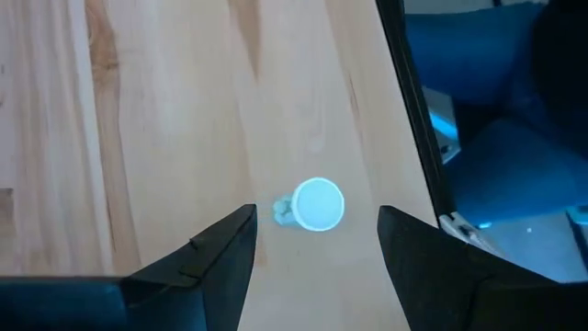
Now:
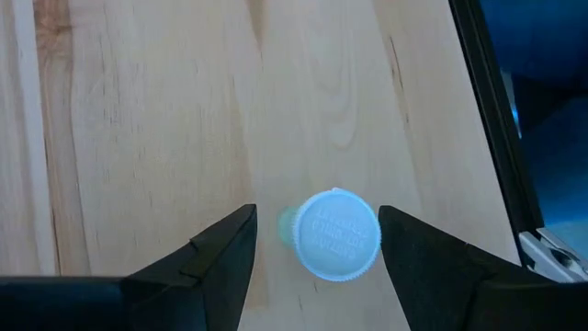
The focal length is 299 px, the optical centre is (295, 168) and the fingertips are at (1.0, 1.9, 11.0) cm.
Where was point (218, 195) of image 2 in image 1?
[228, 187]
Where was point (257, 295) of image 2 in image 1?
[259, 259]
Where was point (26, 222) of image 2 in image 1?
[88, 210]
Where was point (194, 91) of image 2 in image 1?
[209, 112]
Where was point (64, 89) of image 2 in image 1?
[113, 111]
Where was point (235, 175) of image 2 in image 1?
[241, 172]
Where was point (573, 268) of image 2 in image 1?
[472, 237]
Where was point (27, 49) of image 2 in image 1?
[85, 79]
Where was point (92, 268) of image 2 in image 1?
[139, 243]
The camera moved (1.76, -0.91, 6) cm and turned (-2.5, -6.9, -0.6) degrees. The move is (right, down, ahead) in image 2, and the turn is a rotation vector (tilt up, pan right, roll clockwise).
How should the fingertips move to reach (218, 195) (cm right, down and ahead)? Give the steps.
In image 1: (228, 187)
Lens distortion: small
Corrected for the turn = (228, 187) rotated by (2.5, 6.9, 0.6) degrees = (265, 173)
Parallax in x = 265 - 218 = 47 px
Pixels from centre = 265 - 295 = -30 px
Depth = (focal length * move right - pixels from centre * move ahead) / parallax = (299 * 1.76 - (-30) * 6) / 47 = (526.24 - (-180)) / 47 = 706.24 / 47 = 15.0 cm
Right of the camera = (x - centre x) * depth / focal length = (218 - 295) * 15.0 / 299 = -3.9 cm
Down from the camera = (y - centre y) * depth / focal length = (195 - 168) * 15.0 / 299 = 1.4 cm
From the fingertips = (right, down, depth) - fingertips = (-3.9, 1.4, 15.0) - (1.0, 1.9, 11.0) = (-4.9, -0.5, 4.0) cm
If I closed now, would that point be between the fingertips? no
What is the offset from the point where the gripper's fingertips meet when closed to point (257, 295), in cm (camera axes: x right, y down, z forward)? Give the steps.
In image 1: (259, 259)
Lens distortion: small
Corrected for the turn = (259, 259) rotated by (2.5, 6.9, 0.6) degrees = (295, 244)
Parallax in y = 244 - 295 = -51 px
Pixels from centre = 244 - 168 = 76 px
Depth = (focal length * move down - pixels from centre * move ahead) / parallax = (299 * (-0.91) - 76 * 6) / (-51) = (-272.09 - 456) / (-51) = -728.09 / (-51) = 14.3 cm
Right of the camera = (x - centre x) * depth / focal length = (257 - 295) * 14.3 / 299 = -1.8 cm
Down from the camera = (y - centre y) * depth / focal length = (295 - 168) * 14.3 / 299 = 6.1 cm
From the fingertips = (right, down, depth) - fingertips = (-1.8, 6.1, 14.3) - (1.0, 1.9, 11.0) = (-2.8, 4.2, 3.3) cm
If I closed now, would that point be between the fingertips? no
